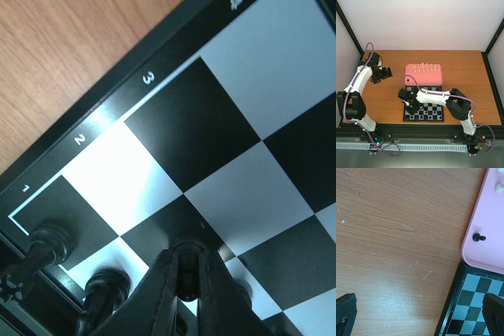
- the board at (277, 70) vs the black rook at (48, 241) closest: The board.
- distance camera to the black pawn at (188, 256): 9.2cm.
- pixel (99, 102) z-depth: 8.9cm.
